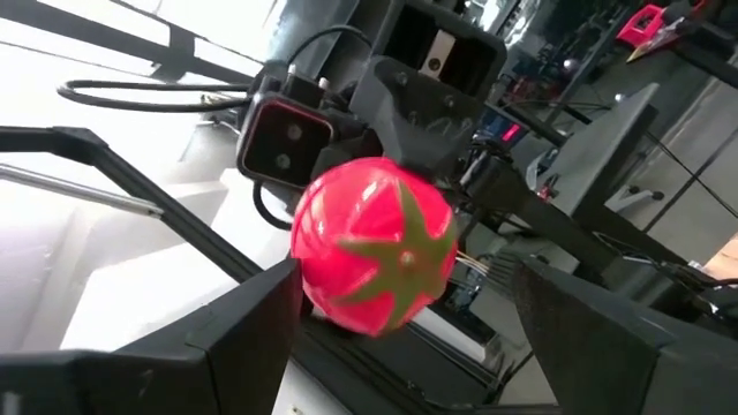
fingertips to the tomato ... 1.7 centimeters
end-effector offset to the green star calyx ... 0.5 centimeters to the left, 0.8 centimeters up and 0.5 centimeters back
